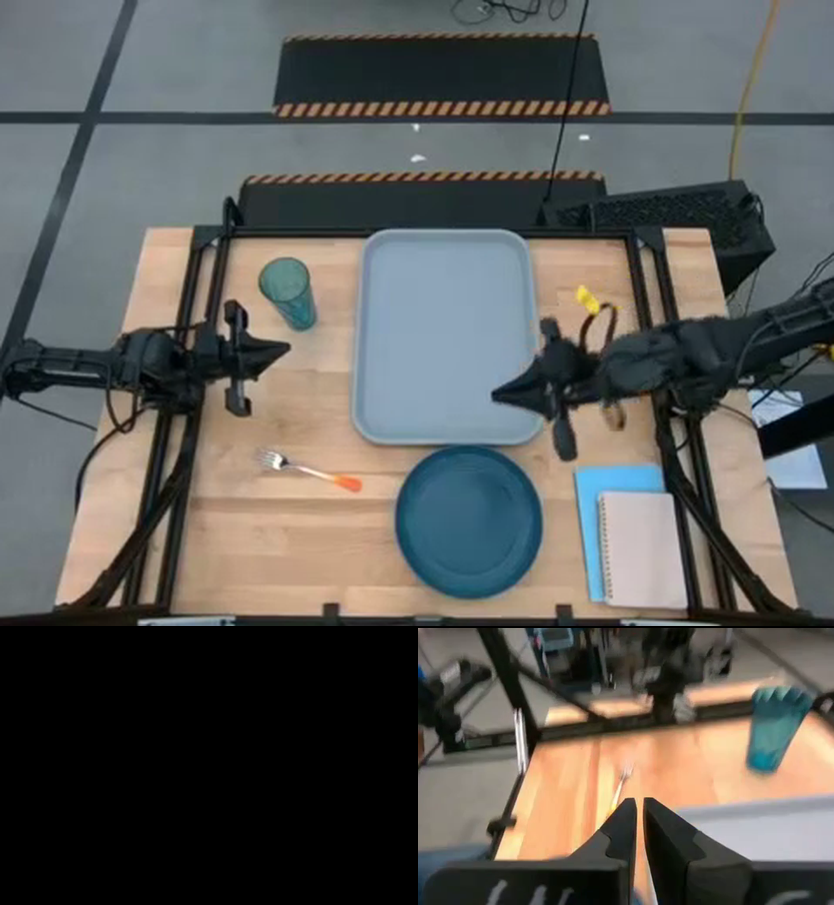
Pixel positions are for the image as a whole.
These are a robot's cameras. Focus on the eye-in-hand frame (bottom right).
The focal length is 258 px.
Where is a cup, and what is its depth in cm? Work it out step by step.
Position in the image: (774, 727)
Edge pixels: (747, 764), (790, 687)
Size in the image = √((790 - 747)² + (764 - 687)²) = 88 px
True size ≈ 16.1 cm
Distance = focal length × true size / size in the image = 258 × 16.1 / 88 = 47.2 cm
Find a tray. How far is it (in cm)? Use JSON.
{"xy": [770, 825], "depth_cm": 41.7}
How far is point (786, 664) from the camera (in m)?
2.349
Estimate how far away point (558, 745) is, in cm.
68.3
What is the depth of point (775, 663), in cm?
241.5
